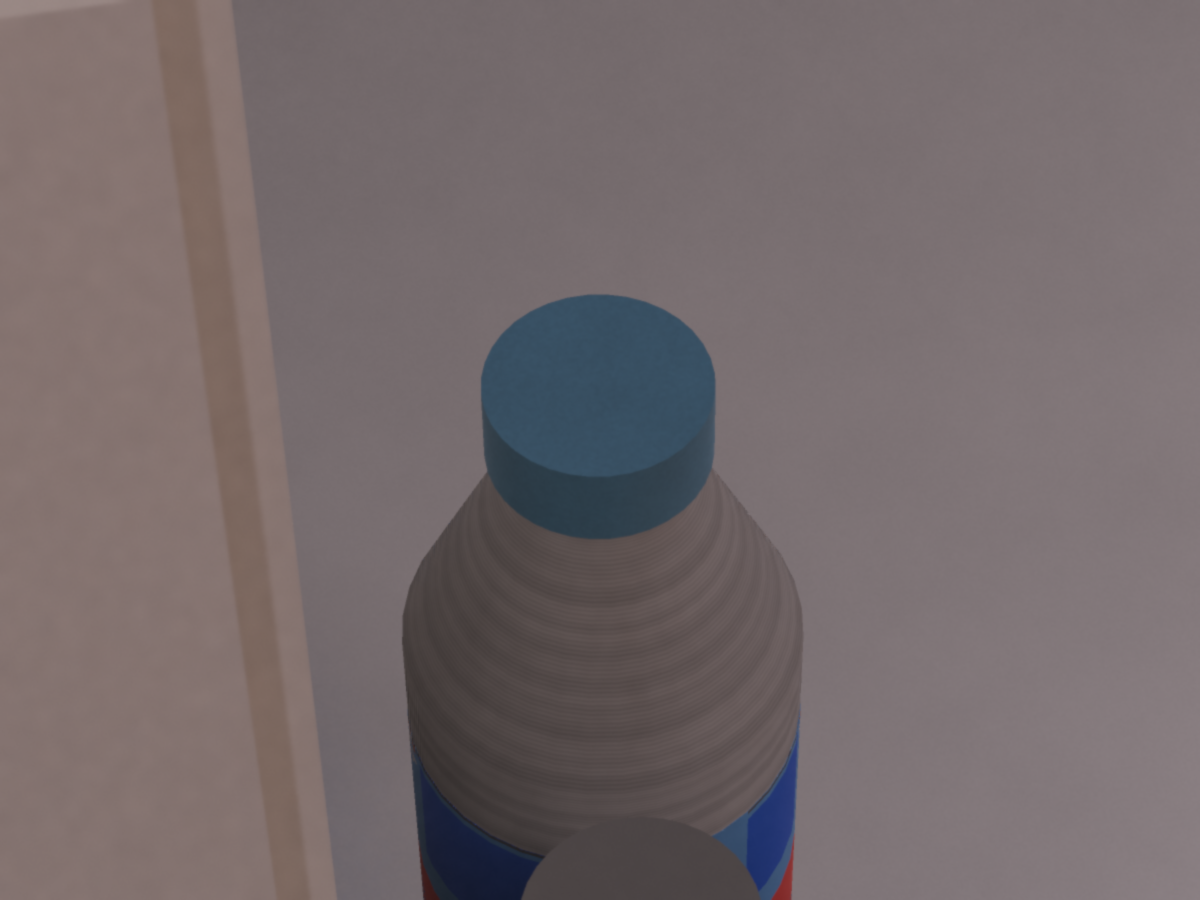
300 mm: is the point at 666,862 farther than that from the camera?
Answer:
yes
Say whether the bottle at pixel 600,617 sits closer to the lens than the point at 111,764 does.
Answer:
no
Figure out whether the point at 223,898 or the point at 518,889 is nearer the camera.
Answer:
the point at 223,898
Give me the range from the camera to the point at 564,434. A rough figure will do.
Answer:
509 mm
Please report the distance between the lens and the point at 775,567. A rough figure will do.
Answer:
550 mm
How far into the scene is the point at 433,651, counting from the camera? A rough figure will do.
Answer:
544 mm
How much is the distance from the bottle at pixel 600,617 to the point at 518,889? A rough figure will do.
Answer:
55 mm
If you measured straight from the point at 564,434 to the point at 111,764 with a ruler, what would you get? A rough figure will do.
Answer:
179 mm
